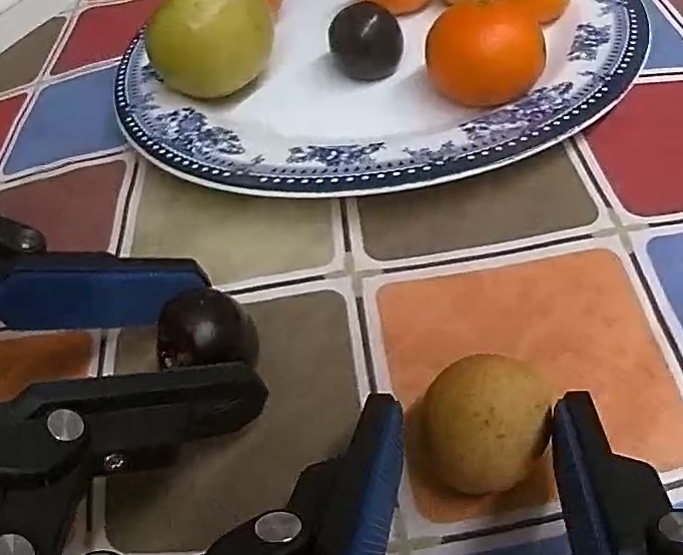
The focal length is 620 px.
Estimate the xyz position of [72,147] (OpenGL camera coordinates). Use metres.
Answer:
(-0.111, 0.050, -0.230)

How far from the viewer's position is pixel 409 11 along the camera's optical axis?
0.236 m

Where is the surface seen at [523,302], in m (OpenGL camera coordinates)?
(0.045, -0.006, -0.151)

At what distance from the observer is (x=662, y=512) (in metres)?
0.076

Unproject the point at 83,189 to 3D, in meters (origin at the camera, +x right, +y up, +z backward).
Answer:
(-0.096, 0.030, -0.211)

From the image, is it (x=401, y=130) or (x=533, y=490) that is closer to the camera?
(x=533, y=490)

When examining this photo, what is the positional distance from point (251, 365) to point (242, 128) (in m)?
0.093

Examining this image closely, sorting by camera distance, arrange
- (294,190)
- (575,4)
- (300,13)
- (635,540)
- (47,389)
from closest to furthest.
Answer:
(635,540)
(47,389)
(294,190)
(575,4)
(300,13)

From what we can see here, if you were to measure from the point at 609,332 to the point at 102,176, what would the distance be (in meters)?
0.178

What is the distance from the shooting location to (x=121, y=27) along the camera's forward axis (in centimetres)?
29.3

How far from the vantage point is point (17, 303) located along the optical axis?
5.03 inches

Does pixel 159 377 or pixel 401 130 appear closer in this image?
pixel 159 377

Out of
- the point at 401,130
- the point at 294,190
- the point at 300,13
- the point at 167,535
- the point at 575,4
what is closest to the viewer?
the point at 167,535

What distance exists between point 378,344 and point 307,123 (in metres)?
0.089

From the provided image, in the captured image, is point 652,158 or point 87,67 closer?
point 652,158

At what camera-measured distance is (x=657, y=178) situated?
0.550 ft

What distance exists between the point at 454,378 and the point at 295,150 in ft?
0.315

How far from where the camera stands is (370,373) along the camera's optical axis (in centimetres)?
14.7

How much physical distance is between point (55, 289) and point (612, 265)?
0.139 meters

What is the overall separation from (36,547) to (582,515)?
8.4cm

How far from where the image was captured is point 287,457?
0.452 ft

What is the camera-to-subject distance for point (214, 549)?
7.7 cm

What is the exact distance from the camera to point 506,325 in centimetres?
14.8
